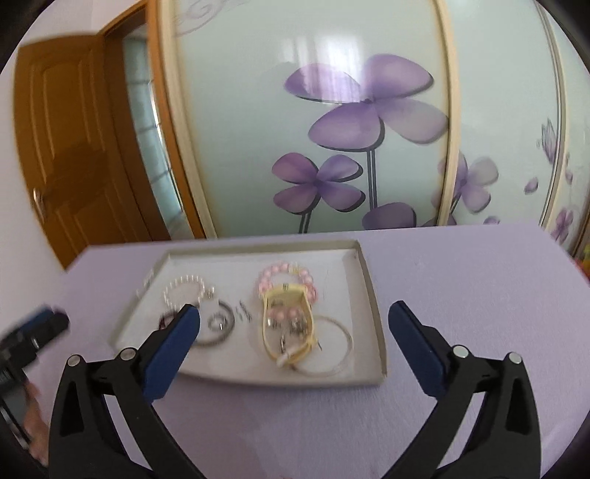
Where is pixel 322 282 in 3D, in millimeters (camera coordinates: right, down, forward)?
(33, 53, 271)

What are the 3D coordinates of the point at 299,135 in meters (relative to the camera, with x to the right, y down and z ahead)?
(0.015, -0.286, 0.582)

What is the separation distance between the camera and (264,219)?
29.15 inches

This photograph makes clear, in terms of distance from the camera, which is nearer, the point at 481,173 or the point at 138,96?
the point at 481,173

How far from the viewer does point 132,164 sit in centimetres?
134.9

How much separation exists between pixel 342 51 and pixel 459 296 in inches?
23.92

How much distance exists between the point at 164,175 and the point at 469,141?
2381 mm

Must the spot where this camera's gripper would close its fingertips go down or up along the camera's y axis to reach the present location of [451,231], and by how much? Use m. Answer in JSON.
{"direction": "up", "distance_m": 0.050}

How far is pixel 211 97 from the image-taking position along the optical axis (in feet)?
1.713

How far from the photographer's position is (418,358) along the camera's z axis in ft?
0.238

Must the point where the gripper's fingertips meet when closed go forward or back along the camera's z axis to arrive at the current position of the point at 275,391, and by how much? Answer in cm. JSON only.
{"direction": "forward", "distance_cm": 3.6}

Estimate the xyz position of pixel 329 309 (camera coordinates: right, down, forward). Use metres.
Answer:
(0.038, 0.076, 0.236)

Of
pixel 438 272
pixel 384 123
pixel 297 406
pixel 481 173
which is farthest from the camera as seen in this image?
pixel 481 173

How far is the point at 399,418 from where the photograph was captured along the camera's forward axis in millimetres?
126

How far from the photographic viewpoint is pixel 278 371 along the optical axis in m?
0.181

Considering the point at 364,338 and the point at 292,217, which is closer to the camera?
the point at 364,338

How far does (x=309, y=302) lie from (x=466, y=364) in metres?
0.197

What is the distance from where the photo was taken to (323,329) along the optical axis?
21.5cm

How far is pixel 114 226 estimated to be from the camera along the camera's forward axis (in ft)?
3.928

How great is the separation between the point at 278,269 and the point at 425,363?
23.8 cm

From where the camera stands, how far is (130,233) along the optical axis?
4.445ft

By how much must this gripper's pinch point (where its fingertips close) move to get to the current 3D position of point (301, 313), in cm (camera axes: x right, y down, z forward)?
(0.6, 4.1, 10.1)

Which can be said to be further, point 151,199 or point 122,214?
point 151,199

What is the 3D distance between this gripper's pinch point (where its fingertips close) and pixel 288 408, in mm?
106

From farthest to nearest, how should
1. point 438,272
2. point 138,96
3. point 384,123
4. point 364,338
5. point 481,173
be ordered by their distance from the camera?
point 138,96
point 481,173
point 384,123
point 438,272
point 364,338

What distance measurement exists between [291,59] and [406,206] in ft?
1.850

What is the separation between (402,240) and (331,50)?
512mm
